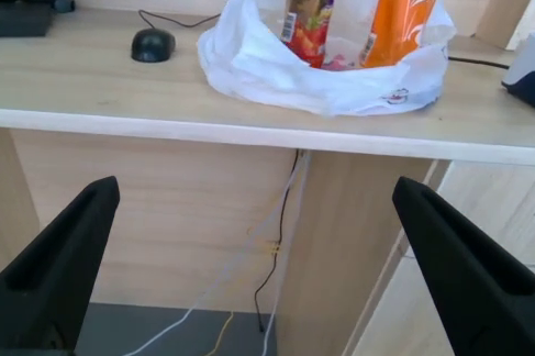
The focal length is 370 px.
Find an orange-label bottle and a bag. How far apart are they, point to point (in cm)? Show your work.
Orange-label bottle: at (376, 56), depth: about 43.7 cm
Bag: at (256, 70), depth: about 30.5 cm
Difference in the image plane: about 16.6 cm
Depth difference = 43.7 - 30.5 = 13.2 cm
Distance = sqrt(difference in the image plane^2 + depth difference^2) = sqrt(16.6^2 + 13.2^2) = 21.2 cm
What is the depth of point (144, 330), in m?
1.213
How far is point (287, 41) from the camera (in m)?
0.460
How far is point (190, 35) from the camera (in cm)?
59.6
